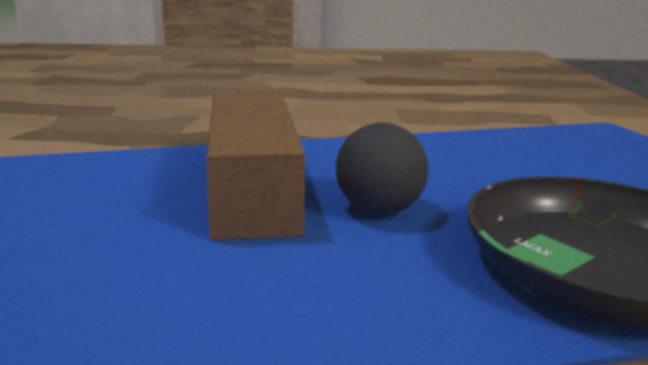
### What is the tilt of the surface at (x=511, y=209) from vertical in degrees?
42 degrees.

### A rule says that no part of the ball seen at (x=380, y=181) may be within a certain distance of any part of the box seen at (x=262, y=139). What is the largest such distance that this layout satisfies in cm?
1.7 centimetres.

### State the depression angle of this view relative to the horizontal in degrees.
22 degrees.

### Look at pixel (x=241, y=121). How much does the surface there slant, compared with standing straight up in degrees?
90 degrees.

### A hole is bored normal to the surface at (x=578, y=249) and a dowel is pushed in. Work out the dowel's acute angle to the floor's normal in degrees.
0 degrees.

